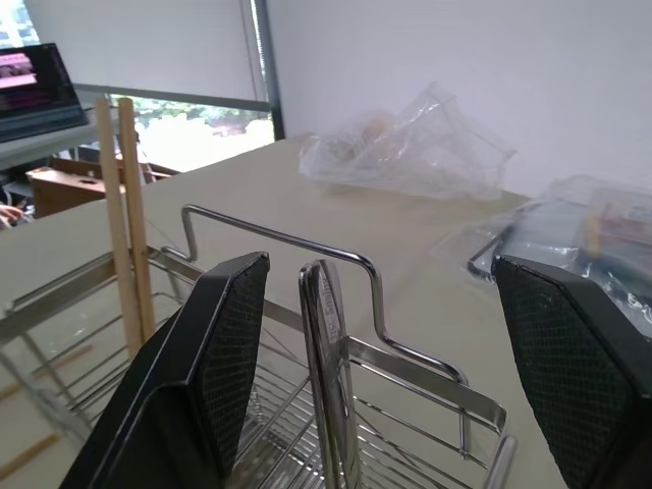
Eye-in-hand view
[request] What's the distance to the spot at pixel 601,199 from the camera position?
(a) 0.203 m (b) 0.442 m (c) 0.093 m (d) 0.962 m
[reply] b
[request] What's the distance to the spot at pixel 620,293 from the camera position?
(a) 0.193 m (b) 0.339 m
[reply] b
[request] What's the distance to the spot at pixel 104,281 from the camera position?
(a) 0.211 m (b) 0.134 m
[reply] a
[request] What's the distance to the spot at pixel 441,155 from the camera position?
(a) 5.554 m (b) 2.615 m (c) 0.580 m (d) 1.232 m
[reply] c
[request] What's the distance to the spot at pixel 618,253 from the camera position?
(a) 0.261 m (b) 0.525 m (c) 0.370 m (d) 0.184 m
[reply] c
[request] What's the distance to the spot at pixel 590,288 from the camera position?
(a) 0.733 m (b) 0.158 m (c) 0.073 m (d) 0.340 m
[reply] c
